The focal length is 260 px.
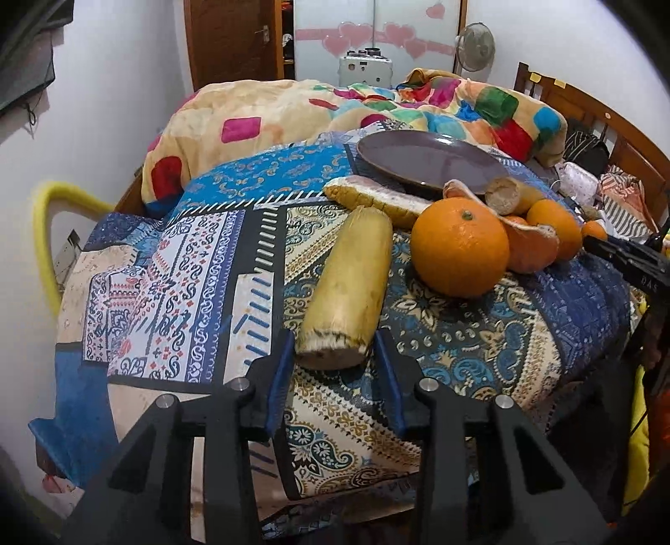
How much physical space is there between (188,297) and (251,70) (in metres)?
2.644

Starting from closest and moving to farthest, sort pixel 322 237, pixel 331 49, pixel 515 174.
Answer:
pixel 322 237 → pixel 515 174 → pixel 331 49

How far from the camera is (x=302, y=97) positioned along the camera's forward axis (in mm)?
609

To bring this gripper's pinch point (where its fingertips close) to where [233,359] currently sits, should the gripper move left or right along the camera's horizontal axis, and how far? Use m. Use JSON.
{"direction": "left", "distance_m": 0.057}

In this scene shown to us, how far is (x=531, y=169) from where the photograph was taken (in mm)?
589

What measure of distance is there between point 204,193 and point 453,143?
34.9 centimetres

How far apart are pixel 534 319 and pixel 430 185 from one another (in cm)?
14.7

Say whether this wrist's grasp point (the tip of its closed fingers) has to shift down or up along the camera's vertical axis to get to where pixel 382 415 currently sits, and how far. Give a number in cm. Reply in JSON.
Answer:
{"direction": "down", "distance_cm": 3.5}

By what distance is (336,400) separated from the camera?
0.114 metres

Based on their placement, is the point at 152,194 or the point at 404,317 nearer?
the point at 404,317

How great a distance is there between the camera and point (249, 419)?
6.2 centimetres

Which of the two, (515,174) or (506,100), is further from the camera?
(506,100)

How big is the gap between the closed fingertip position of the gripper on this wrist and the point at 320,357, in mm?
20

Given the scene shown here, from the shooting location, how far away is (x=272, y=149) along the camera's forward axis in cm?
45.3

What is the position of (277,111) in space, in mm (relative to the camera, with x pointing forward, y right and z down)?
(517, -138, -375)

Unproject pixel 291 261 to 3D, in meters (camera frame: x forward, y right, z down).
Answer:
(0.185, -0.032, -0.006)

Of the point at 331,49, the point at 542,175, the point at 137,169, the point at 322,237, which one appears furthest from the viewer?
the point at 331,49

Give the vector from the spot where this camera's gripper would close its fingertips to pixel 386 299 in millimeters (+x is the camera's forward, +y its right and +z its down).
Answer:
(29, 32, -16)

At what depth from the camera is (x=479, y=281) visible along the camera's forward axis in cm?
13.1

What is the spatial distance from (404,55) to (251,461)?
237.6cm

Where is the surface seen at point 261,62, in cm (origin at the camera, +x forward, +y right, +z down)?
(177.7, -70.3, -196.6)

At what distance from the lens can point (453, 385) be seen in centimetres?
11.5

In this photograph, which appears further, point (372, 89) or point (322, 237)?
point (372, 89)

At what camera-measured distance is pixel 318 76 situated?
5.213 ft

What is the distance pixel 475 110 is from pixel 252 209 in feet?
2.744

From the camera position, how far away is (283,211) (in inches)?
8.93

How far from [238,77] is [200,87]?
1.372ft
